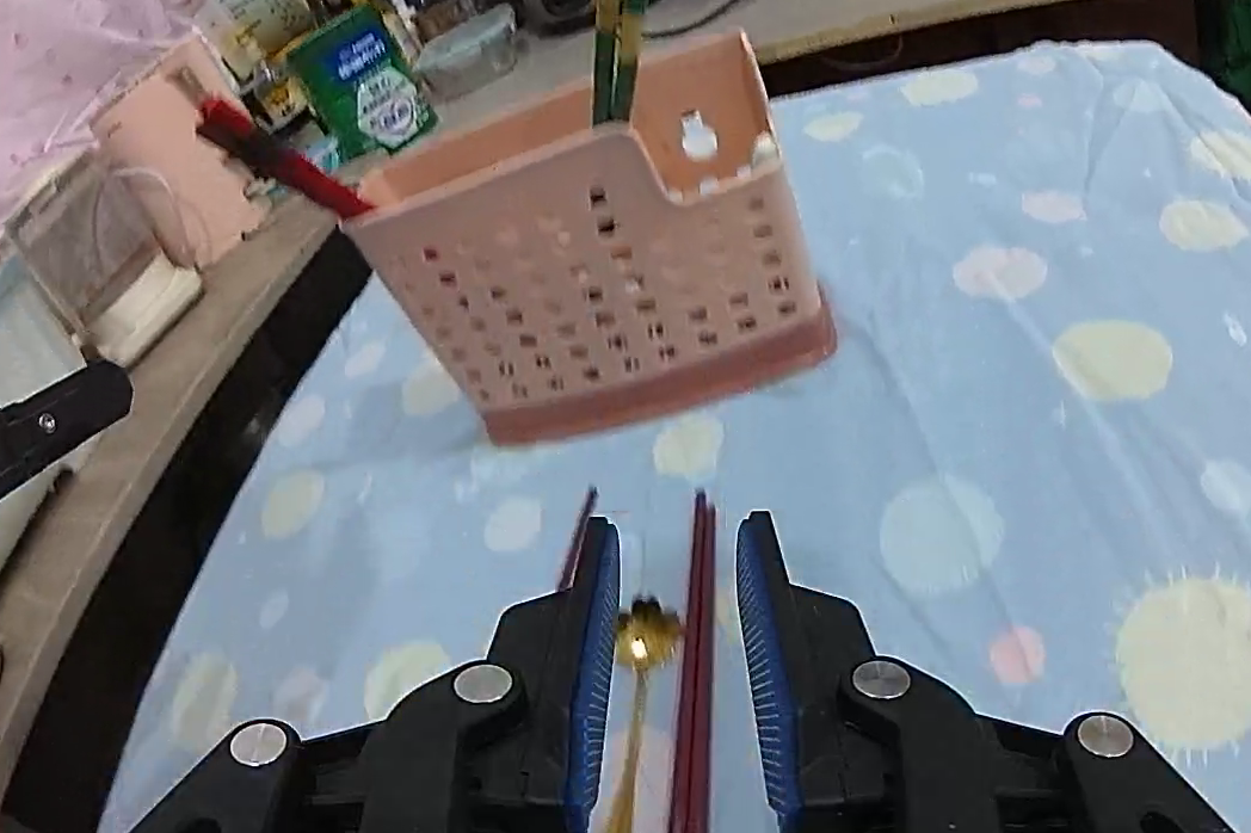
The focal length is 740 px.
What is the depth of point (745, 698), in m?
0.235
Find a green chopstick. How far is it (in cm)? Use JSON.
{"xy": [606, 75], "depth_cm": 24.4}
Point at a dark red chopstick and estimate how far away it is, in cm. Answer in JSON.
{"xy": [228, 129], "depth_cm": 24.3}
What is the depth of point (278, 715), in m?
0.288
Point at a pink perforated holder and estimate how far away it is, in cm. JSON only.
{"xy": [586, 275], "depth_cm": 30.6}
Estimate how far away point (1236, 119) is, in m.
0.369
